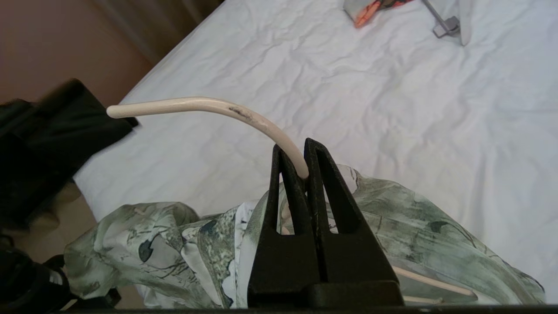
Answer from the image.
(1) Identify the one closer to the camera: point [355, 71] or point [154, 121].
[A] point [154, 121]
[B] point [355, 71]
Solution: [B]
(2) Need the farther of point [265, 165] and point [278, 15] from the camera.
[A] point [278, 15]
[B] point [265, 165]
Solution: [A]
(3) In this image, which is closer: point [290, 65] or point [416, 82]?
[A] point [290, 65]
[B] point [416, 82]
Solution: [B]
(4) please estimate depth for point [145, 121]
[A] 38 centimeters
[B] 78 centimeters
Solution: [B]
(5) What is the Euclidean distance between point [154, 121] and point [265, 165]?
[A] 353 centimeters
[B] 78 centimeters
[C] 37 centimeters
[D] 166 centimeters
Solution: [C]
(6) Distance of point [278, 15] relative to point [145, 121]?
[A] 94 centimeters
[B] 48 centimeters
[C] 67 centimeters
[D] 132 centimeters
Solution: [B]
